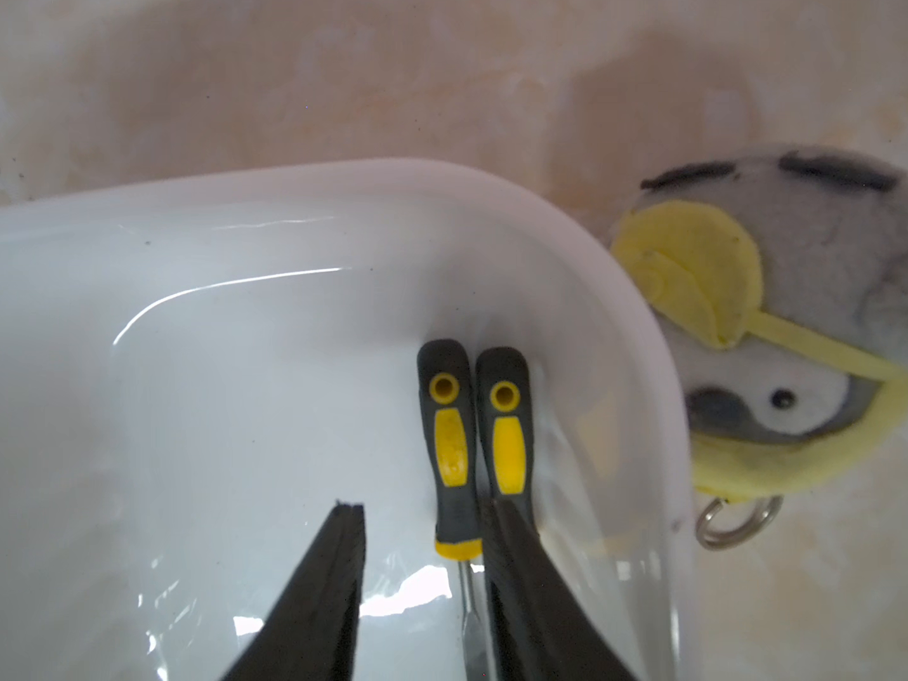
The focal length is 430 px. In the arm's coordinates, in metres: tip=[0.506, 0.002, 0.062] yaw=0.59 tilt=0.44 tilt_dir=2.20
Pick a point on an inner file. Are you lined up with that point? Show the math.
Inner file: pixel (448, 441)
Where the gripper would land: (421, 458)
Gap right in the image ≈ 0.008 m
Gap up in the image ≈ 0.010 m
Image right, in the arm's axes = (cos(yaw), sin(yaw)) = (cos(0.59), sin(0.59)) = (0.831, 0.556)
Image up, in the arm's axes = (-sin(yaw), cos(yaw)) = (-0.556, 0.831)
Move = gap right * image right + gap up * image up = 0.008 * (0.831, 0.556) + 0.010 * (-0.556, 0.831) = (0.001, 0.013) m
Target = tip + move = (0.506, 0.002) + (0.001, 0.013) = (0.507, 0.015) m
Length of the move = sqrt(0.001^2 + 0.013^2) = 0.013 m
Lined up (within 0.02 m)? 0.013 < 0.02, so yes
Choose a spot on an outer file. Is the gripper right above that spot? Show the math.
Outer file: pixel (506, 441)
Where the gripper would land: (421, 458)
Gap right in the image ≈ 0.025 m
Gap up in the image ≈ 0.011 m
Image right, in the arm's axes = (cos(yaw), sin(yaw)) = (cos(0.59), sin(0.59)) = (0.831, 0.556)
Image up, in the arm's axes = (-sin(yaw), cos(yaw)) = (-0.556, 0.831)
Move = gap right * image right + gap up * image up = 0.025 * (0.831, 0.556) + 0.011 * (-0.556, 0.831) = (0.015, 0.023) m
Target = tip + move = (0.506, 0.002) + (0.015, 0.023) = (0.521, 0.025) m
Length of the move = sqrt(0.015^2 + 0.023^2) = 0.027 m
Lined up (within 0.02 m)? 0.027 >= 0.02, so no
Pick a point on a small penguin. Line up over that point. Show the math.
Small penguin: pixel (794, 315)
Where the gripper would land: (421, 458)
Gap right in the image ≈ 0.071 m
Gap up in the image ≈ 0.048 m
Image right, in the arm's axes = (cos(yaw), sin(yaw)) = (cos(0.59), sin(0.59)) = (0.831, 0.556)
Image up, in the arm's axes = (-sin(yaw), cos(yaw)) = (-0.556, 0.831)
Move = gap right * image right + gap up * image up = 0.071 * (0.831, 0.556) + 0.048 * (-0.556, 0.831) = (0.032, 0.079) m
Target = tip + move = (0.506, 0.002) + (0.032, 0.079) = (0.538, 0.081) m
Length of the move = sqrt(0.032^2 + 0.079^2) = 0.085 m
Lined up to begin with (within 0.02 m)? 0.085 >= 0.02, so no
